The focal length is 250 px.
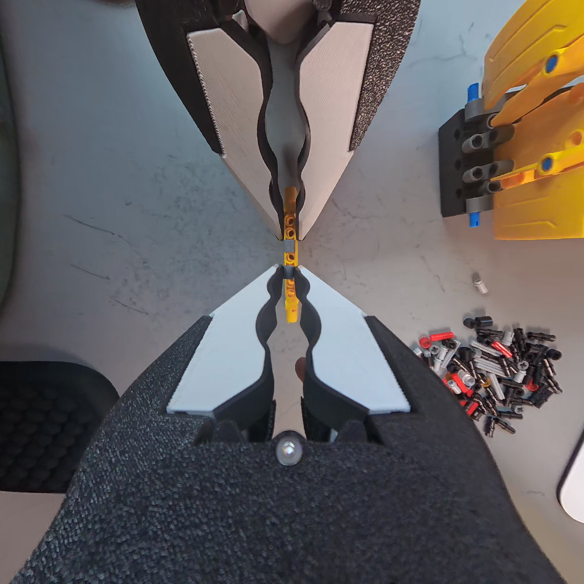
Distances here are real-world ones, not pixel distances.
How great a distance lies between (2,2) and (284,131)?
20.8 cm

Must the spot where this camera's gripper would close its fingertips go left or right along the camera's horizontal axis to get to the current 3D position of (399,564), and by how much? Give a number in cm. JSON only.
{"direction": "right", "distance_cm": 1.7}

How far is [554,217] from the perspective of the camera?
0.10m

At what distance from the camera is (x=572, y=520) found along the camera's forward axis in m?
0.21

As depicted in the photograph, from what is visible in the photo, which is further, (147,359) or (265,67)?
(147,359)

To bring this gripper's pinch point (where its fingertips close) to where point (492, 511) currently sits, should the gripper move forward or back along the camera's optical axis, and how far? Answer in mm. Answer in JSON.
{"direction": "back", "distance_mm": 106}

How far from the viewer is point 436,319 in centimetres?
18.4

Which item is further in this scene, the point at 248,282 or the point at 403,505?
the point at 248,282

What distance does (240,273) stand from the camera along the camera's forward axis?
0.19 m

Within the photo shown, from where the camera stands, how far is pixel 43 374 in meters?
0.21

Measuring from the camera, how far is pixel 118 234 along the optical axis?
0.19m

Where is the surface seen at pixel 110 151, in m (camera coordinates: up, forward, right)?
(0.103, 0.179, -0.133)

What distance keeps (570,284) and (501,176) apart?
0.12 meters

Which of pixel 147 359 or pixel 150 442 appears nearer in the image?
pixel 150 442

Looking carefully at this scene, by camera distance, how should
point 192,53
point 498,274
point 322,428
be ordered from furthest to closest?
point 322,428, point 498,274, point 192,53

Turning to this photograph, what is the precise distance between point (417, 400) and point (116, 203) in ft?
0.75

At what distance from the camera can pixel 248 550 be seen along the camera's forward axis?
0.129ft

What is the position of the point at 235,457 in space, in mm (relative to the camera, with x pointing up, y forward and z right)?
(-34, 50, -11)

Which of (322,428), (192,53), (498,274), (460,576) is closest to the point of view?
(460,576)

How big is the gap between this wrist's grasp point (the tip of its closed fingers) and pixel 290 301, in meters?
0.02

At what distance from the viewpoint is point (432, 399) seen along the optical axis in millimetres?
66

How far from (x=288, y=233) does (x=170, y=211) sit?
96 millimetres

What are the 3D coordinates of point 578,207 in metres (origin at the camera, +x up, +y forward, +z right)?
(0.030, 0.087, 0.102)

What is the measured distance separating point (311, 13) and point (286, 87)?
0.07 metres

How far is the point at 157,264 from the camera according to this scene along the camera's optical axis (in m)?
0.19

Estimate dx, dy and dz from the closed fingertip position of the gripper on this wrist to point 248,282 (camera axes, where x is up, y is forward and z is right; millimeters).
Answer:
(-7, 39, -34)

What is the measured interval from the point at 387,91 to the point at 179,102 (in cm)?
13.9
